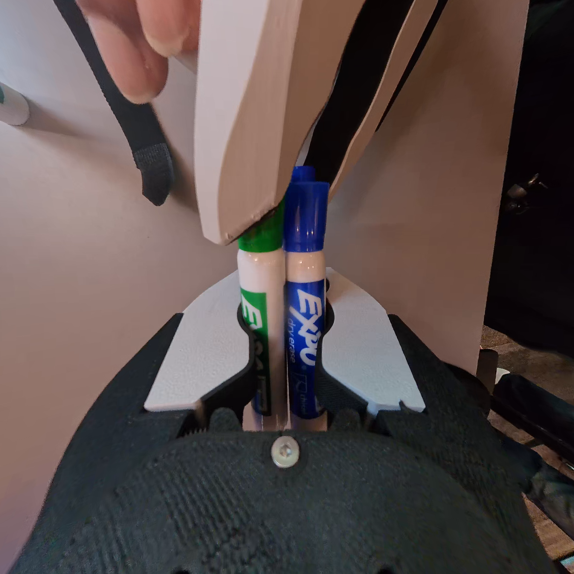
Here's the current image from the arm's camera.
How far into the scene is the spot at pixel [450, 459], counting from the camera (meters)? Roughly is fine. 0.05
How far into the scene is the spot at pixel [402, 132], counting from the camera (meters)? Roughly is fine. 0.18
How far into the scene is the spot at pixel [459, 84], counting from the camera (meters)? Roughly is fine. 0.18
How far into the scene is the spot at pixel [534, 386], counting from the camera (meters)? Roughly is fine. 0.98
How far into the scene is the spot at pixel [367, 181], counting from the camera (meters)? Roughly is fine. 0.19
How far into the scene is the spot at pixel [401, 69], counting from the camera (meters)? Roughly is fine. 0.08
